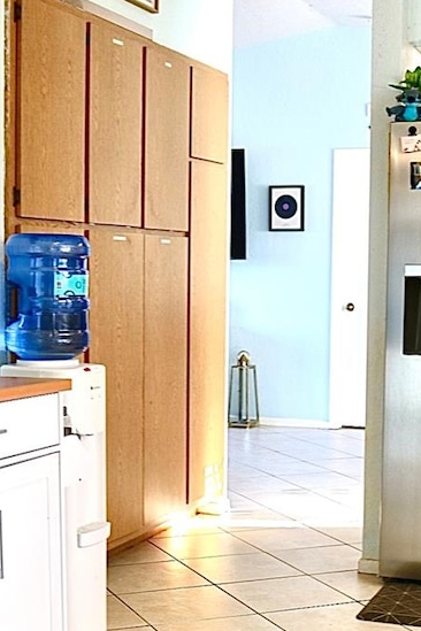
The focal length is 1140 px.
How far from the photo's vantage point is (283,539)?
5202mm

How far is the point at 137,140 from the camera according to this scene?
4837mm

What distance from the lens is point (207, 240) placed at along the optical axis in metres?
5.63

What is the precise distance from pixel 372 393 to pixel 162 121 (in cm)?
151

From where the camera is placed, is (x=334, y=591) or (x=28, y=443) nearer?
(x=28, y=443)

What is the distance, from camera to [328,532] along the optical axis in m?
5.36

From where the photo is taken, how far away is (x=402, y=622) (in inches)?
156

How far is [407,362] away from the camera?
14.6 feet

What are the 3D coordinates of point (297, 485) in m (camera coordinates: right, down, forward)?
(0.50, 0.98, 6.52)

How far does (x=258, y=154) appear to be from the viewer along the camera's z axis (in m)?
8.95

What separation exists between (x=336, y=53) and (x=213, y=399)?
12.9 feet

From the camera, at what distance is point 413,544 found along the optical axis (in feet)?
14.7

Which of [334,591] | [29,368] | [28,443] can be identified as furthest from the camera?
[334,591]

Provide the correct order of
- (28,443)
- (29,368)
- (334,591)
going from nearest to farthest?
1. (28,443)
2. (29,368)
3. (334,591)

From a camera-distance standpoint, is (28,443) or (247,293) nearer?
(28,443)

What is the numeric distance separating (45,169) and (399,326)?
1.49m

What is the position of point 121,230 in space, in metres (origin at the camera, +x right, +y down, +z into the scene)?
(-0.36, -0.35, 4.71)

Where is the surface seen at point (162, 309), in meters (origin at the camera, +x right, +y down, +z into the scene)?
(-0.21, -0.02, 5.11)

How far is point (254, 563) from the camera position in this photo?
478 centimetres

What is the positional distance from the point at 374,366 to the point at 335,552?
0.90 meters

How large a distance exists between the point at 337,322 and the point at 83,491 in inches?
204

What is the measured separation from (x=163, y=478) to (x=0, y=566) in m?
2.24

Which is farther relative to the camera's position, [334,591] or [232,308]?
[232,308]
